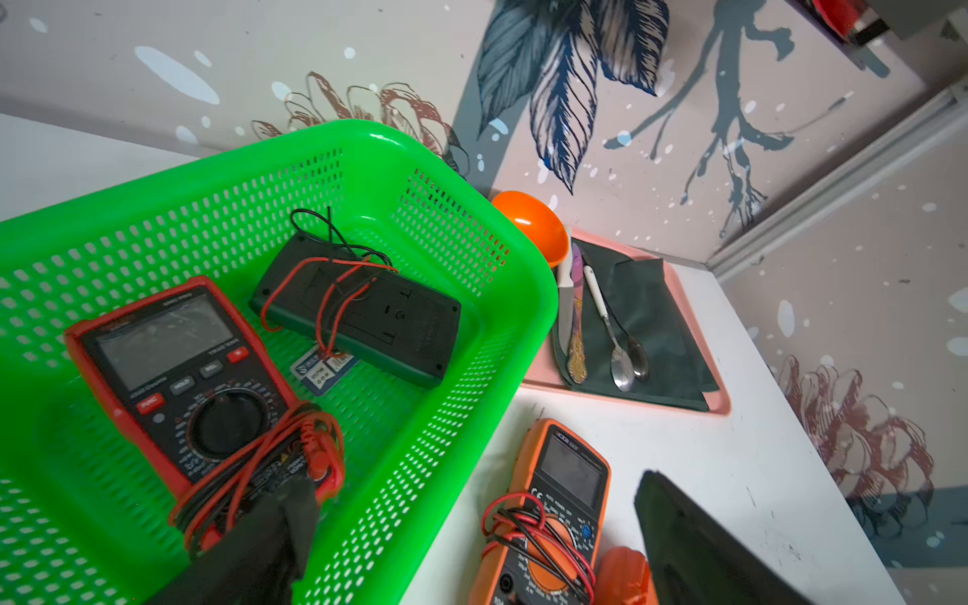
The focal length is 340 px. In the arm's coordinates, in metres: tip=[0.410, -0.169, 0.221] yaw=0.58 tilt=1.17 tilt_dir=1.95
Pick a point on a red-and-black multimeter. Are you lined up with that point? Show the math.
Red-and-black multimeter: at (177, 377)
Where the gripper would land if lowered vertically: (380, 532)
Error right in the image ≈ -0.130 m
Error up in the image ≈ 0.071 m
Image right, in the arm's axes = (cos(yaw), sin(yaw)) = (cos(0.58), sin(0.58)) = (0.836, 0.548)
Image up, in the arm's axes = (-sin(yaw), cos(yaw)) = (-0.548, 0.836)
Move = error right × image right + error up × image up = -0.130 × (0.836, 0.548) + 0.071 × (-0.548, 0.836) = (-0.148, -0.012) m
Target = tip + move = (0.410, -0.169) + (-0.148, -0.012) = (0.262, -0.181) m
Length of the move = √((-0.148)² + (-0.012)²) = 0.148 m
Lined up (within 0.02 m)? 0.148 ≥ 0.02, so no
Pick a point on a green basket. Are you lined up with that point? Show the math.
Green basket: at (365, 157)
Where the gripper would land if lowered vertically: (380, 532)
Error right in the image ≈ -0.066 m
Error up in the image ≈ 0.295 m
Image right, in the arm's axes = (cos(yaw), sin(yaw)) = (cos(0.58), sin(0.58)) = (0.836, 0.548)
Image up, in the arm's axes = (-sin(yaw), cos(yaw)) = (-0.548, 0.836)
Move = error right × image right + error up × image up = -0.066 × (0.836, 0.548) + 0.295 × (-0.548, 0.836) = (-0.217, 0.210) m
Target = tip + move = (0.410, -0.169) + (-0.217, 0.210) = (0.193, 0.041) m
Length of the move = √((-0.217)² + 0.210²) = 0.302 m
Lined up (within 0.02 m)? 0.302 ≥ 0.02, so no
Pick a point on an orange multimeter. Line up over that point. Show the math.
Orange multimeter: at (566, 502)
Where the gripper would land if lowered vertically: (380, 532)
Error right in the image ≈ 0.154 m
Error up in the image ≈ 0.026 m
Image right, in the arm's axes = (cos(yaw), sin(yaw)) = (cos(0.58), sin(0.58)) = (0.836, 0.548)
Image up, in the arm's axes = (-sin(yaw), cos(yaw)) = (-0.548, 0.836)
Move = error right × image right + error up × image up = 0.154 × (0.836, 0.548) + 0.026 × (-0.548, 0.836) = (0.114, 0.106) m
Target = tip + move = (0.410, -0.169) + (0.114, 0.106) = (0.524, -0.063) m
Length of the move = √(0.114² + 0.106²) = 0.156 m
Already lined up (within 0.02 m)? 0.156 ≥ 0.02, so no
